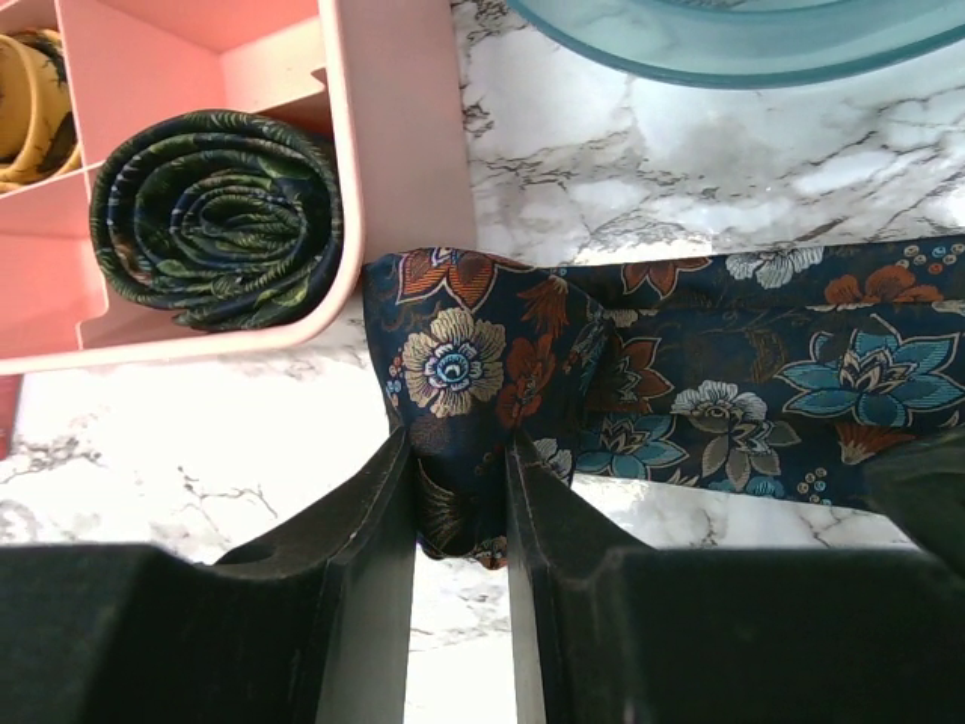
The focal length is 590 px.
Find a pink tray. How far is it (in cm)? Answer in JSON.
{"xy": [364, 71], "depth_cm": 13.7}
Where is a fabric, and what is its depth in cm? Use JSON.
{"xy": [216, 207], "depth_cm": 19.3}
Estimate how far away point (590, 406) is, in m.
0.191
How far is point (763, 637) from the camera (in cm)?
3.0
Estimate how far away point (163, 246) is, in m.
0.191
